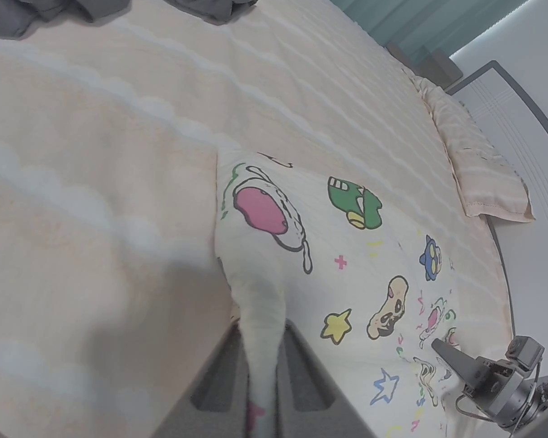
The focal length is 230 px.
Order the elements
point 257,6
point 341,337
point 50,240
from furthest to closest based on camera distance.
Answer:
point 257,6
point 341,337
point 50,240

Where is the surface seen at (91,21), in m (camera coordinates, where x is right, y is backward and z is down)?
(-0.147, -0.117, -0.158)

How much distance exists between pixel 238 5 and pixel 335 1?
4.152 feet

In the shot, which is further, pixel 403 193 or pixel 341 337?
pixel 403 193

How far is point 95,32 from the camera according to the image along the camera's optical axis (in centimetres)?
11.9

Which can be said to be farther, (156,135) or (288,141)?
(288,141)

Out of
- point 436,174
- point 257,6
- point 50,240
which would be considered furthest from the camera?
point 436,174

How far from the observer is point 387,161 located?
310 mm

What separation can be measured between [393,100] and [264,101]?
17.90 inches

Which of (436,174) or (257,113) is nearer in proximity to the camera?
(257,113)

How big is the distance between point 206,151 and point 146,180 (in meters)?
0.045

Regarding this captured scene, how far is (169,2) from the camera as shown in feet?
0.570

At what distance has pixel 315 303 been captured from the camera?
116 mm

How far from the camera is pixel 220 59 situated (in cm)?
18.3

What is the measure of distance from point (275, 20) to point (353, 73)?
18.0cm

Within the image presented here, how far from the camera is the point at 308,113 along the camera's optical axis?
0.231 meters

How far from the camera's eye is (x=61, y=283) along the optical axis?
0.254 feet

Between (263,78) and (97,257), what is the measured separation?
0.692ft

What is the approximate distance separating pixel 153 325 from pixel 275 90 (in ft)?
0.717

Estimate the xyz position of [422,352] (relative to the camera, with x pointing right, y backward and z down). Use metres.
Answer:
(0.141, -0.186, 0.128)

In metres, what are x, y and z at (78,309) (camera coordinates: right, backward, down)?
(-0.083, -0.079, 0.041)

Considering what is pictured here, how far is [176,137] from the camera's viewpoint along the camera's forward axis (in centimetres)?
13.4

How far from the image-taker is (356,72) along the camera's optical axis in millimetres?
403
